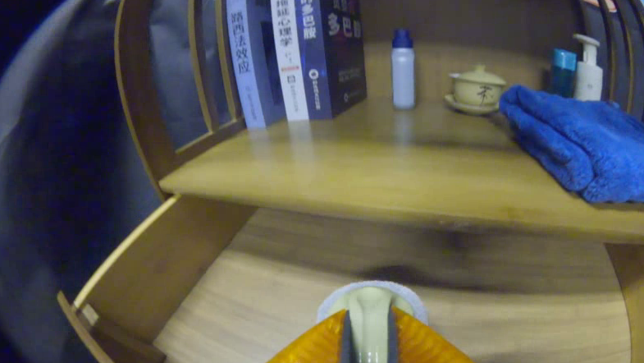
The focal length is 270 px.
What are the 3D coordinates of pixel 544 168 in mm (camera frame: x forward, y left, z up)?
(167, -181, 19)

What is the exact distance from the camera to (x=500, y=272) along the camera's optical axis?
0.203m

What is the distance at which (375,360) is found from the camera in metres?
0.094

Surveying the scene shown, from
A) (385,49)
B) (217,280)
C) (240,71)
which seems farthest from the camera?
(385,49)

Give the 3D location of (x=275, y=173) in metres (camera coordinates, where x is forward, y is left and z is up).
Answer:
(0.221, 0.039, 0.008)

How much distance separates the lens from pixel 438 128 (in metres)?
0.275

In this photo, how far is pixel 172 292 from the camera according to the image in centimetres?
23.3

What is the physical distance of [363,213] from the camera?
162mm

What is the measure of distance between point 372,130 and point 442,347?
0.816 ft

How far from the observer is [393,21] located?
37.6 centimetres

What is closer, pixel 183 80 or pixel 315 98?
pixel 183 80

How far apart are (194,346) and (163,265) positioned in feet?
0.316

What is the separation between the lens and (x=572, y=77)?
0.759 feet

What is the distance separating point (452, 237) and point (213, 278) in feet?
0.895

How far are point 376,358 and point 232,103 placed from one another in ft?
1.188

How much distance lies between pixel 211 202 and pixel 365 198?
20.3 centimetres

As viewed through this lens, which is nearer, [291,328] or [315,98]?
[291,328]

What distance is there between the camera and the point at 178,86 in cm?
26.5

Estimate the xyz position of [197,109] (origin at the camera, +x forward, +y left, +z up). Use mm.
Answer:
(304, 160, 106)

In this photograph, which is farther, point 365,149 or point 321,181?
point 365,149

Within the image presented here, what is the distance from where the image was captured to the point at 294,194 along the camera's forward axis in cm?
18.6

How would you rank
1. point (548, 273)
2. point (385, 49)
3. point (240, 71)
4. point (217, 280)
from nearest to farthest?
point (548, 273)
point (217, 280)
point (240, 71)
point (385, 49)

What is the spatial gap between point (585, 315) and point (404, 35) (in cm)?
43.8
